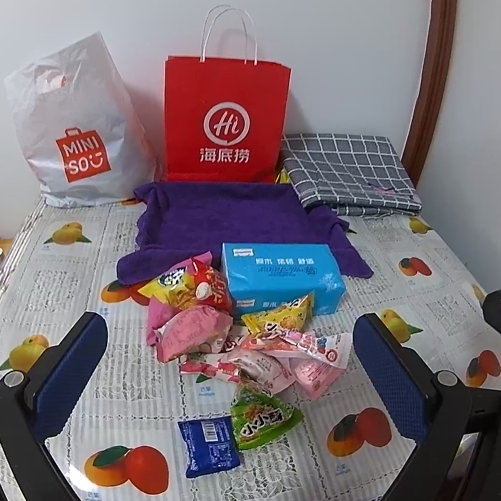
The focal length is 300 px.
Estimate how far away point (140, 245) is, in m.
0.424
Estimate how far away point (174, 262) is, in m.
0.412
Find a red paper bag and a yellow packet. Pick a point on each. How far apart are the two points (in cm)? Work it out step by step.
Red paper bag: at (223, 107), depth: about 50.2 cm
Yellow packet: at (290, 316), depth: about 32.4 cm
Gap in the image plane: about 32.8 cm
Depth gap = 50.2 - 32.4 = 17.8 cm
Straight-line distance = sqrt(gap in the image plane^2 + depth gap^2) = sqrt(32.8^2 + 17.8^2) = 37.3 cm
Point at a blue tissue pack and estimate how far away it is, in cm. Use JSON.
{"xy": [266, 275], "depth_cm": 35.8}
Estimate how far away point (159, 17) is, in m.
0.485
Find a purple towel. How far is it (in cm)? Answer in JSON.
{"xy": [186, 220], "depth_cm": 52.6}
